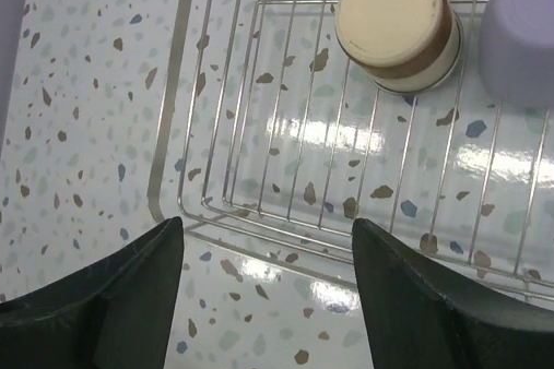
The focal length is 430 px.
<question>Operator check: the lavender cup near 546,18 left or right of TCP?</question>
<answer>In the photo, the lavender cup near 546,18 is found to the right of the gripper.</answer>
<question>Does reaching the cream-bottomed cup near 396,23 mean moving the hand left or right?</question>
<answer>To bring the tool in line with the cream-bottomed cup near 396,23, nudge it right.</answer>
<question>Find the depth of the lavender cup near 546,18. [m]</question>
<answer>The camera is separated from the lavender cup near 546,18 by 0.199m.</answer>
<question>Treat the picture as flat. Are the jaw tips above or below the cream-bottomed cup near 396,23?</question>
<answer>The jaw tips appear below the cream-bottomed cup near 396,23 in the picture.</answer>
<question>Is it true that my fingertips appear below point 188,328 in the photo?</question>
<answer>No.</answer>
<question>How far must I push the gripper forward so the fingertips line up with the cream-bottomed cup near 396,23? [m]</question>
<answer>The forward distance from the fingertips along the approach axis to the cream-bottomed cup near 396,23 is 0.151m.</answer>
